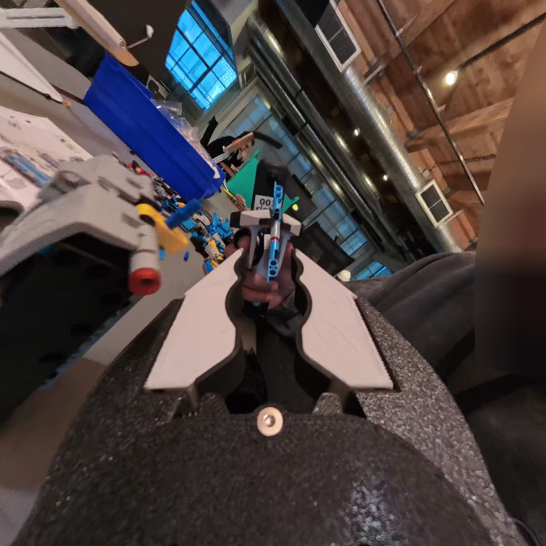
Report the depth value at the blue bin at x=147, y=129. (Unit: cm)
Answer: 48.1 centimetres
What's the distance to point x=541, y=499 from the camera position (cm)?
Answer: 16.0 centimetres
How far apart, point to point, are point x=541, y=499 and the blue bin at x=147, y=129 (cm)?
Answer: 71.8 centimetres
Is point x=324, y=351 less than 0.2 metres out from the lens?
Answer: yes
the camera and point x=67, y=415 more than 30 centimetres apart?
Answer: no
